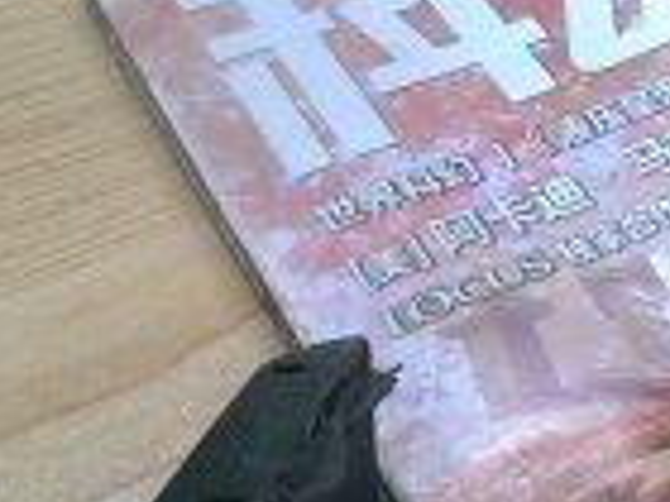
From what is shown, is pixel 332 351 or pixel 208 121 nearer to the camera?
pixel 332 351

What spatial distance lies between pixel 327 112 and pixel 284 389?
6.8 cm

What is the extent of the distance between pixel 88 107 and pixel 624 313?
0.078 m

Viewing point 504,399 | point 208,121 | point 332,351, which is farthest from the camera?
point 208,121

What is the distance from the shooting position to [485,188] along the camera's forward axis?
0.138 m

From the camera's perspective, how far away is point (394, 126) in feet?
0.477

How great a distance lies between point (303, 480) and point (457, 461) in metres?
0.041

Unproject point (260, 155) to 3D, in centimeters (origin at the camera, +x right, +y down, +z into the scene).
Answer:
(-0.9, -1.2, 14.2)

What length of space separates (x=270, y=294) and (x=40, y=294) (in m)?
0.026

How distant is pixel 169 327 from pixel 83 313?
0.010 meters

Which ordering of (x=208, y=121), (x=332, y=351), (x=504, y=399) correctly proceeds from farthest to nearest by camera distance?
1. (x=208, y=121)
2. (x=504, y=399)
3. (x=332, y=351)

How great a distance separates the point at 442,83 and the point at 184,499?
0.094m

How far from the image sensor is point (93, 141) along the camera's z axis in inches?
5.79

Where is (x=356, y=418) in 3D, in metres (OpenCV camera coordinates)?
(0.002, 0.014, 0.088)

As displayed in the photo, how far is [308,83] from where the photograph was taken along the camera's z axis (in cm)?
15.1

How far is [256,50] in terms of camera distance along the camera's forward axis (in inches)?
6.12

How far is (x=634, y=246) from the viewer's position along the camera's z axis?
0.129m

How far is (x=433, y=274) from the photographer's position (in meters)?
0.128

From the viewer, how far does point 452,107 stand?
5.82 inches

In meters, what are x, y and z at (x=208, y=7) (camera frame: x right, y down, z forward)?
(-0.017, -0.035, 0.162)

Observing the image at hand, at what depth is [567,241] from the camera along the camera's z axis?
5.15 inches
